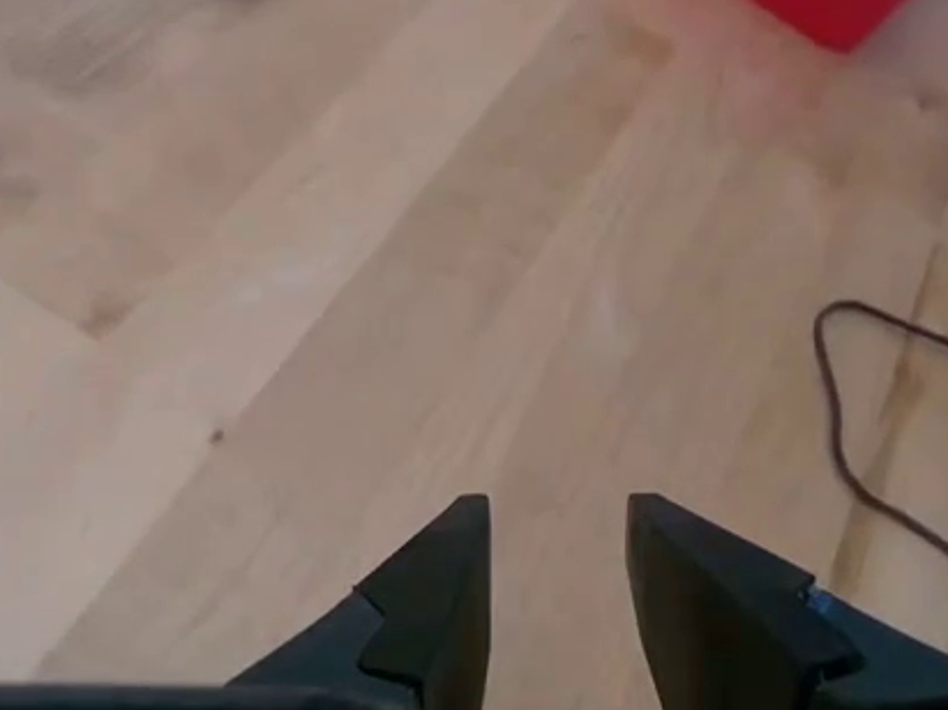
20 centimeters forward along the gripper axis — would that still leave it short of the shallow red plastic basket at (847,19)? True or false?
True
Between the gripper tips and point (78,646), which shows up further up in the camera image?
In the camera image, the gripper tips appear further up.
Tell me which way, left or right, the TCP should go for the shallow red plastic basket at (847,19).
Right, that's it.
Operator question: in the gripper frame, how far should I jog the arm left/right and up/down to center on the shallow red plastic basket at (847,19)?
It's 15.4 centimeters to the right and 10.8 centimeters up.
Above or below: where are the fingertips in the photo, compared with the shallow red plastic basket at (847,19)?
In the photo, the fingertips are below the shallow red plastic basket at (847,19).
